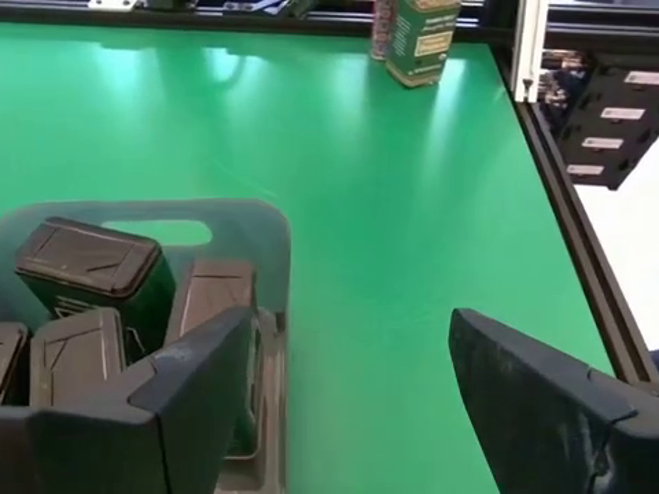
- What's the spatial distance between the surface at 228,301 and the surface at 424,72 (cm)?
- around 33.1 centimetres
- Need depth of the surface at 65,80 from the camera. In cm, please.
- around 41.1 centimetres
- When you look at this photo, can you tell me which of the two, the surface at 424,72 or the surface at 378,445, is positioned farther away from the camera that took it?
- the surface at 424,72
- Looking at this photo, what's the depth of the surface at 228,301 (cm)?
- around 16.2 centimetres
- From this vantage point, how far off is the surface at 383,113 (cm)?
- around 39.7 centimetres
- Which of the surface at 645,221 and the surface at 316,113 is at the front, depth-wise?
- the surface at 316,113
